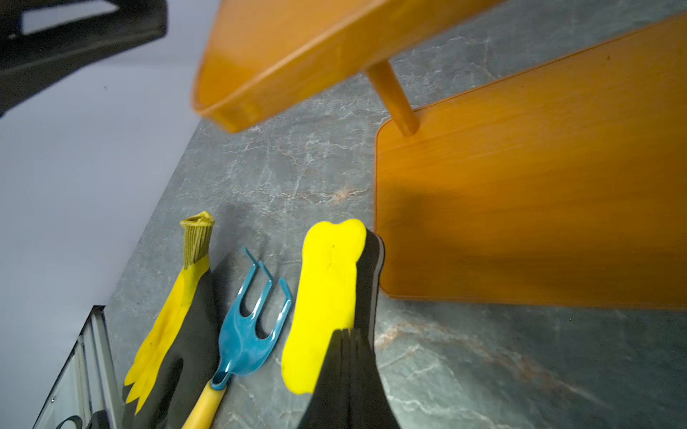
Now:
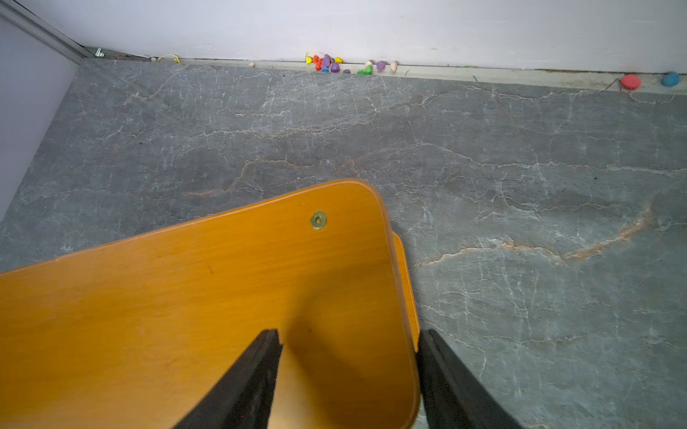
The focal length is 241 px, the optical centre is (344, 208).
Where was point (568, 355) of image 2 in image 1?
out of view
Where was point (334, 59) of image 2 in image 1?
out of view
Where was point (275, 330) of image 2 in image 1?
moved
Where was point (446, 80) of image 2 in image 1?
out of view
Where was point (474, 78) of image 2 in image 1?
out of view
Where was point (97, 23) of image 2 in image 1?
out of view
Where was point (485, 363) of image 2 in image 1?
out of view
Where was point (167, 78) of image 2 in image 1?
out of view
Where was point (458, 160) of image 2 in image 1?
out of view
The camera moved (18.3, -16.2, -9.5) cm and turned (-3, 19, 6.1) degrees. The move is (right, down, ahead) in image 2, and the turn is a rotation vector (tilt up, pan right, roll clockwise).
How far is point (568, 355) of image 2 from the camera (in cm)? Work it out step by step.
Match in image 1: out of view, so can't triangulate
Estimated depth ≈ 18.8 cm
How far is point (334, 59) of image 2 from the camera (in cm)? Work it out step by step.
Match in image 1: out of view, so can't triangulate
Estimated depth ≈ 31.6 cm
